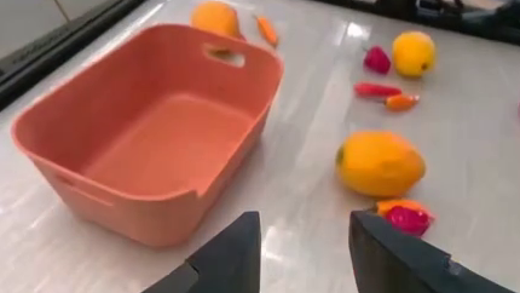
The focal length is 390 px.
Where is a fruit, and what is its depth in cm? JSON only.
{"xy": [380, 164], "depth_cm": 32.4}
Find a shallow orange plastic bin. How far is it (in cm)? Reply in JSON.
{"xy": [138, 137], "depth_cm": 38.0}
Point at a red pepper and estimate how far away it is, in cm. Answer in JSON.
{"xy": [367, 90], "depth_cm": 45.7}
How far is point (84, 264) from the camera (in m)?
0.290
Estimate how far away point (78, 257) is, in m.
0.294
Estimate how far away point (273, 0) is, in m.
0.621
